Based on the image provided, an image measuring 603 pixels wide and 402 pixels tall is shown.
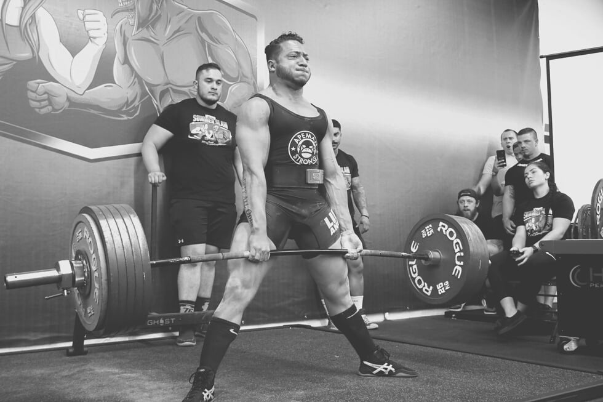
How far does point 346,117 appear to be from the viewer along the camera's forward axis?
4648mm

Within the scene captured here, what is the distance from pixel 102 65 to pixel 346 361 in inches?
86.7

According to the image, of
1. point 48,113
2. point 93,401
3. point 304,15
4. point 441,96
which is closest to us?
point 93,401

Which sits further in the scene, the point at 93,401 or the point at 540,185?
the point at 540,185

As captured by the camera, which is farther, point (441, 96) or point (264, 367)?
point (441, 96)

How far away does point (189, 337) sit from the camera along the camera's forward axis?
11.0 ft

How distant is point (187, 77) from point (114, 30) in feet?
1.73

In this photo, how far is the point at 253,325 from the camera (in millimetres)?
4047

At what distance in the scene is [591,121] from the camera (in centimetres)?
590

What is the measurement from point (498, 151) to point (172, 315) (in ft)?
10.8

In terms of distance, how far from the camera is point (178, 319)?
3.13 m

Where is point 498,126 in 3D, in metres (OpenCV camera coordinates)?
(1.92, -0.73, 5.78)

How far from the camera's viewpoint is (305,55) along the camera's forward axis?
7.95 ft

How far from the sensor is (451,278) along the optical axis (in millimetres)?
2697

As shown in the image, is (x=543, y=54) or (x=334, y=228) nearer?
(x=334, y=228)

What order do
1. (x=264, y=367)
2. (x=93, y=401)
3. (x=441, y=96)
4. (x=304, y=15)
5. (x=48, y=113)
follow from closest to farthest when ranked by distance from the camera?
(x=93, y=401) < (x=264, y=367) < (x=48, y=113) < (x=304, y=15) < (x=441, y=96)

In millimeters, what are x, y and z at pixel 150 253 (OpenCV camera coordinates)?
(-876, 307, 3438)

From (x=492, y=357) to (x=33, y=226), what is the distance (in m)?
2.54

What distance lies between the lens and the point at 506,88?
5891 millimetres

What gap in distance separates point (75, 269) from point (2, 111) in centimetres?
159

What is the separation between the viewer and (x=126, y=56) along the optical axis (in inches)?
142

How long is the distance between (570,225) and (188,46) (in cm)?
279

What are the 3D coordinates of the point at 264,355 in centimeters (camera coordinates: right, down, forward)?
(-19, 81, 310)
